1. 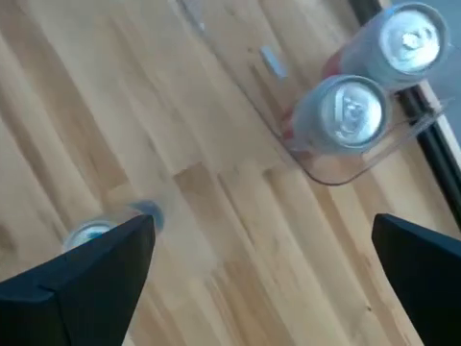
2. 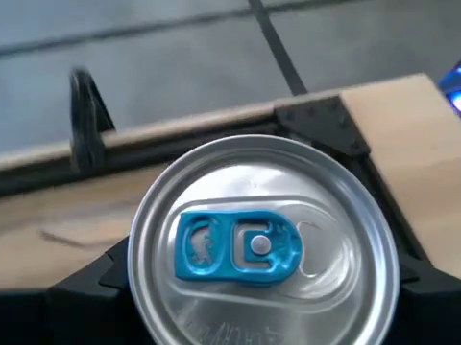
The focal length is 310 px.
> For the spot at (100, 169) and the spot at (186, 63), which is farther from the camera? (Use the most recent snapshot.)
The spot at (186, 63)
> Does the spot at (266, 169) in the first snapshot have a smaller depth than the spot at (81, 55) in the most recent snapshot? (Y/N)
Y
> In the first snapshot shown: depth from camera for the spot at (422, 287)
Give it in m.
Around 0.081 m
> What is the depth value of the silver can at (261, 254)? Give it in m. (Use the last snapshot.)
Around 0.067 m
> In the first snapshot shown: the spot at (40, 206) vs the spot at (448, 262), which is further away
The spot at (40, 206)
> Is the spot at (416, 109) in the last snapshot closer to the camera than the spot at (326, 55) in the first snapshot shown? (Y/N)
Y
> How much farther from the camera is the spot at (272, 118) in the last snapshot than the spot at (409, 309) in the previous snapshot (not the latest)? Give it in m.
0.182 m
